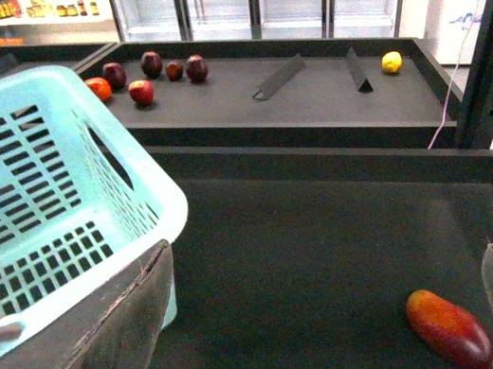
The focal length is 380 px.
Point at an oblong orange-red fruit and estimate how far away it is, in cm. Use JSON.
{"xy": [449, 328], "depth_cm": 47.0}
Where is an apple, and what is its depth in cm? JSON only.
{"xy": [139, 91], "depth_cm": 115.9}
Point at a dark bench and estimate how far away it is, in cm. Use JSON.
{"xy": [352, 210], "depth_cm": 74.3}
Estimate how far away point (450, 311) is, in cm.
48.6
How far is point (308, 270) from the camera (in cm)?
61.8
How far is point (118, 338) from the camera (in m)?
0.074
